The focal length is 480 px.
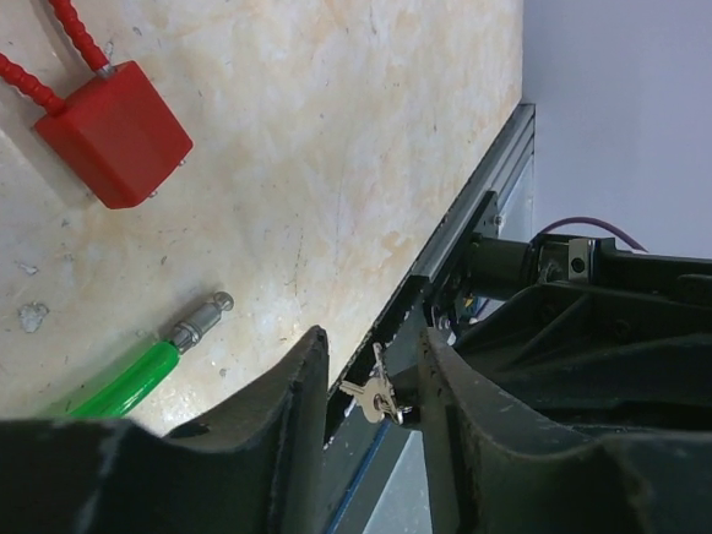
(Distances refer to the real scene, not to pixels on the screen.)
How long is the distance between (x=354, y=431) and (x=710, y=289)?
0.850ft

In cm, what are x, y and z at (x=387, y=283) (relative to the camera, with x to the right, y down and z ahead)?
(2.4, 1.2, 36.0)

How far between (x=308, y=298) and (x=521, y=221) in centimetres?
52.9

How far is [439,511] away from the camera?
0.08 m

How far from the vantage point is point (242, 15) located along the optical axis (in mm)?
196

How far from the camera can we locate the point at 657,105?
0.59 m

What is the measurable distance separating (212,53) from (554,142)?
61.0 cm

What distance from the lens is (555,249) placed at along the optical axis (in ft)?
1.37

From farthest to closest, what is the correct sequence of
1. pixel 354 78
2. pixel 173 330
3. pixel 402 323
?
1. pixel 402 323
2. pixel 354 78
3. pixel 173 330

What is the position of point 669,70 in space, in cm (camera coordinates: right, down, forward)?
(37.6, -23.6, 56.0)

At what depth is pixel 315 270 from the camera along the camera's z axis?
273 millimetres

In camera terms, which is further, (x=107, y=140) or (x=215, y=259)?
(x=215, y=259)

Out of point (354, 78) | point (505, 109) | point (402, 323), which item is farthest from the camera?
point (505, 109)

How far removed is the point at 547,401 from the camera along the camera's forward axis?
13.7 centimetres

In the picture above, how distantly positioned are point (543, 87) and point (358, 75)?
1.516 feet

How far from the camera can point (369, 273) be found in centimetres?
33.1

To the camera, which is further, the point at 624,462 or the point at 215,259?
the point at 215,259

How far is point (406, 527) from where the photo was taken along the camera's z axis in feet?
1.56

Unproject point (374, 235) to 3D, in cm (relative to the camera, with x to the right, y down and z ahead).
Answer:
(1.3, -2.1, 32.7)

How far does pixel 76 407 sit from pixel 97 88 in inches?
4.04

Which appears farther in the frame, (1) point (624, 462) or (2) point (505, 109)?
(2) point (505, 109)

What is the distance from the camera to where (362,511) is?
372mm

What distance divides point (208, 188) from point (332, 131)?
93mm
